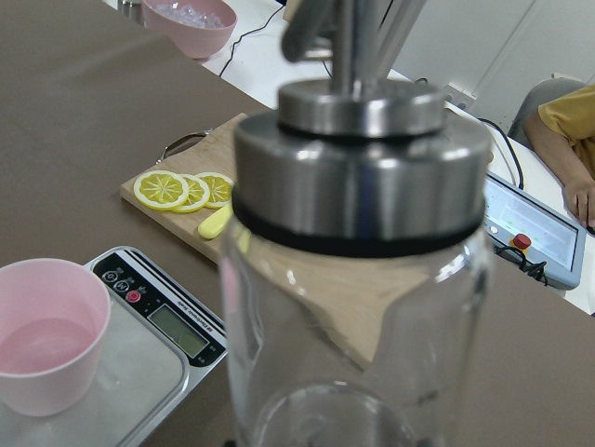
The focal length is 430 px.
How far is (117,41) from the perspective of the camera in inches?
27.44

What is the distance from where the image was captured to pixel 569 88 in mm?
1231

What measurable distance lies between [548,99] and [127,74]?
1.122 metres

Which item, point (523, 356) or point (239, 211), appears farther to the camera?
point (523, 356)

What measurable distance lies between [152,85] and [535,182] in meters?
0.890

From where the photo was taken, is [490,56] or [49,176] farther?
[490,56]

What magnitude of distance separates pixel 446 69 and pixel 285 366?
2.365 meters

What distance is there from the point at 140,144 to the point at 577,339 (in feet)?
2.022

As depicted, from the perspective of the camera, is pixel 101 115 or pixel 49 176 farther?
pixel 101 115

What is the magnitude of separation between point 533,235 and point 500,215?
0.227 ft

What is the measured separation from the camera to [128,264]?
39.9cm

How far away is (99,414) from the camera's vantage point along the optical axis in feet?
0.963

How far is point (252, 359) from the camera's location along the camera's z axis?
0.968 feet

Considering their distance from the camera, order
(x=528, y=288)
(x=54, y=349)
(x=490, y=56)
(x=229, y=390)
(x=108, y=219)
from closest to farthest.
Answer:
(x=54, y=349) < (x=229, y=390) < (x=108, y=219) < (x=528, y=288) < (x=490, y=56)

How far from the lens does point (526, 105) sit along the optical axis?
1.244 meters

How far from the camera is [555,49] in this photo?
2.014 metres

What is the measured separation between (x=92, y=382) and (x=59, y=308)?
6.0cm

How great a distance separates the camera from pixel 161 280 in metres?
0.397

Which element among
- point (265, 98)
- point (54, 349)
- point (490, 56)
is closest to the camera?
point (54, 349)

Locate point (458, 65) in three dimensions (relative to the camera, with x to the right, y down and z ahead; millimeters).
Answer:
(843, -823, 2262)

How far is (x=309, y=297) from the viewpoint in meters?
0.289

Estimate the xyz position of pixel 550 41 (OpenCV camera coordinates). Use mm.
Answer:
(1183, -847, 2009)

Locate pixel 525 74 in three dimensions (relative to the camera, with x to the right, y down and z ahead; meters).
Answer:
(1.123, -0.732, 2.123)
